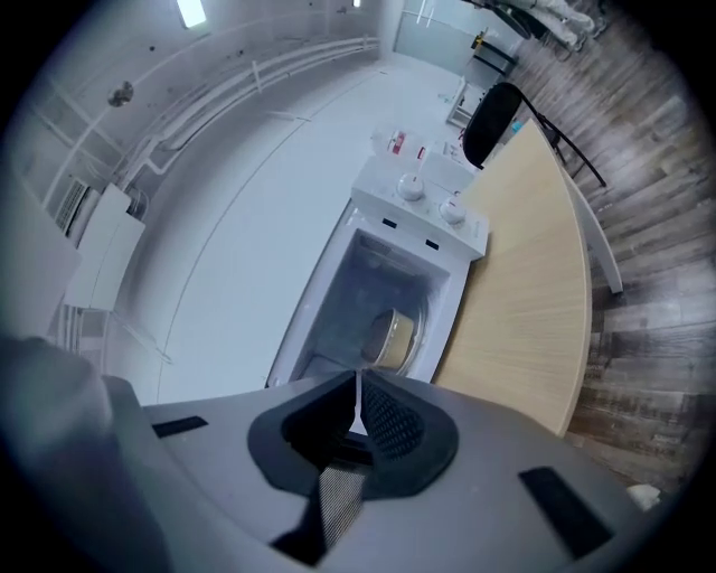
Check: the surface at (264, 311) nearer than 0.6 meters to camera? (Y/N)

N

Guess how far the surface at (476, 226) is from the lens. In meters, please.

approx. 0.240 meters

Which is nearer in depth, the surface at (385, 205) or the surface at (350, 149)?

the surface at (385, 205)

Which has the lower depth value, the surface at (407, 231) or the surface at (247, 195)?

the surface at (407, 231)

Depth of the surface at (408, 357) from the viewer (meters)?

approx. 0.269 meters

